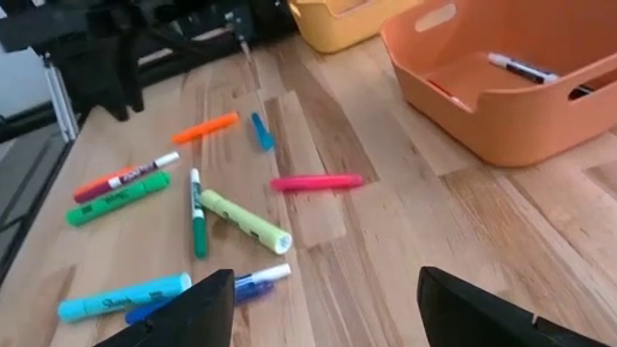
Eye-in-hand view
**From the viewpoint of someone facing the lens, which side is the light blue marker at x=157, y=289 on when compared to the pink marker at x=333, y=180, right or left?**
right

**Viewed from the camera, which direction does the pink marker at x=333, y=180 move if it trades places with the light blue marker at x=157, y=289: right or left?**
left

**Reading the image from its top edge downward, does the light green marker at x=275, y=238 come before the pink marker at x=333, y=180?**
no

